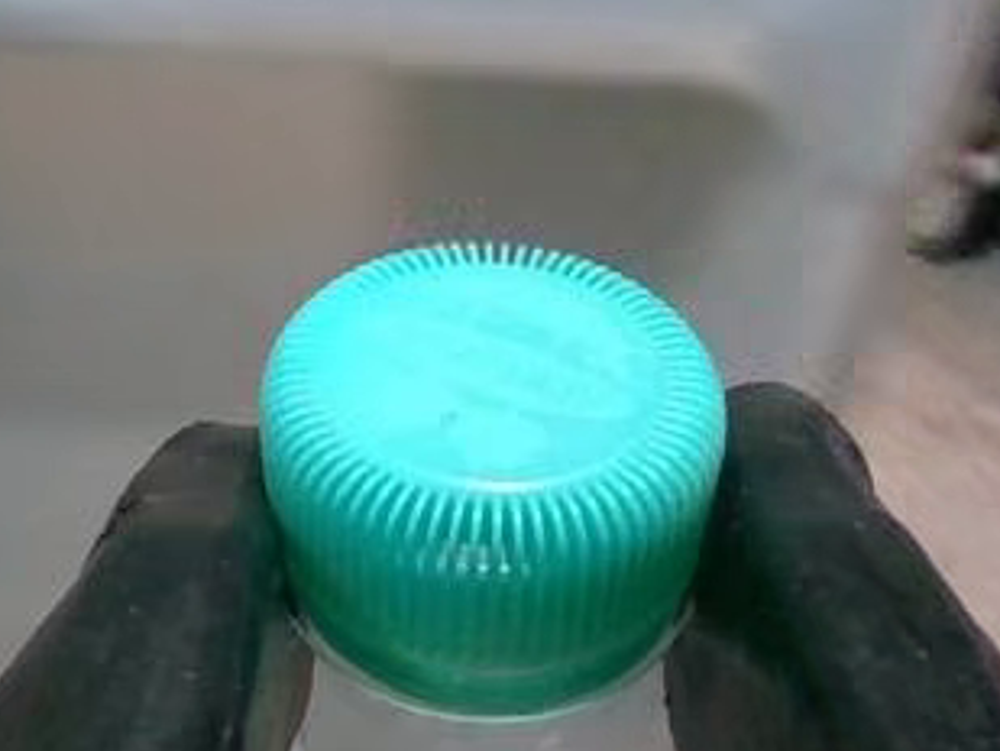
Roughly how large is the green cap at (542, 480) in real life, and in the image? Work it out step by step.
Physical span: about 2.8 cm
Opposite edges: (266, 480), (713, 480)
Apparent span = 713 - 266 = 447 px
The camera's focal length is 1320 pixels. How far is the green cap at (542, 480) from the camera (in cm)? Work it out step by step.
Depth = focal length * physical span / apparent span = 1320 * 2.8 / 447 = 8.3 cm
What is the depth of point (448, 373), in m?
0.086
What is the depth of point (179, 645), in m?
0.068
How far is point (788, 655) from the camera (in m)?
0.072
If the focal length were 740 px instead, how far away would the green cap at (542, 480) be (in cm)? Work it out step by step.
Depth = focal length * physical span / apparent span = 740 * 2.8 / 447 = 4.6 cm
